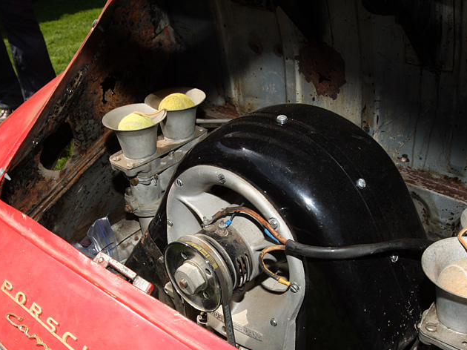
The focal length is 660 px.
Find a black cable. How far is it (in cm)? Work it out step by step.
Pixel: (356, 248)
Endpoints: (286, 251), (432, 242)
Size in pixels = sqrt((432 - 286)**2 + (251 - 242)**2) = 146 px
Actual size ~ 19.7 cm
Depth = focal length * actual size / size in pixels = 660 * 19.7 / 146 = 89.1 cm
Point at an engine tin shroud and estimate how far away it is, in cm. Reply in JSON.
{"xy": [329, 218], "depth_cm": 92.6}
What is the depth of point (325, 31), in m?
1.253
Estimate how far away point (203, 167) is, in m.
1.012
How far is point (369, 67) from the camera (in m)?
1.242
